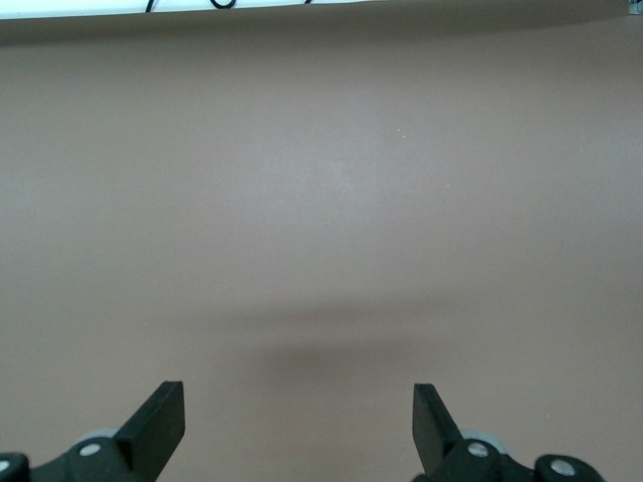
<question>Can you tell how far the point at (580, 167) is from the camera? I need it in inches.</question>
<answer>around 22.2 in</answer>
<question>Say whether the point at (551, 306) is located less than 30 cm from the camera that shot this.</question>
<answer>no</answer>
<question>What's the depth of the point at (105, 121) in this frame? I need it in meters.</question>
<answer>around 0.573 m</answer>
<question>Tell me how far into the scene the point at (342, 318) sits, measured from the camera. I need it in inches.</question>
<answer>around 22.8 in</answer>
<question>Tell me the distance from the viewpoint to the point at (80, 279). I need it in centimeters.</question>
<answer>around 58.0 cm</answer>
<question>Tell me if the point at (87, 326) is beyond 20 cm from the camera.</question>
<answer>yes</answer>
